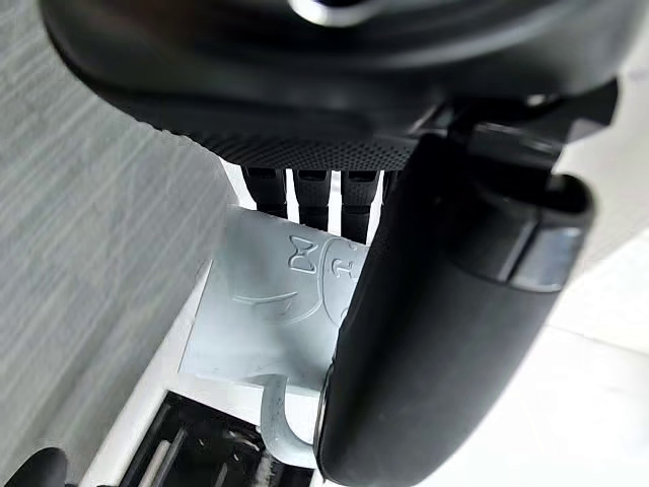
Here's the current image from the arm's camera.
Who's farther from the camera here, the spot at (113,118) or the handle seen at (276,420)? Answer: The farther one is the spot at (113,118).
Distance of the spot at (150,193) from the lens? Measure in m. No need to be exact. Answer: Approximately 0.94 m.
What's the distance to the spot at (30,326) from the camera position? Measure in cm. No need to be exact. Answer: Estimated at 72 cm.
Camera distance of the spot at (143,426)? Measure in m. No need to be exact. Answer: Around 1.04 m.
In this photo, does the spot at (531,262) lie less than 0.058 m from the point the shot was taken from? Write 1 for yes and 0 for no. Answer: 1
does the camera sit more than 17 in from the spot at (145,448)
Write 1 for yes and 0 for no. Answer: 1
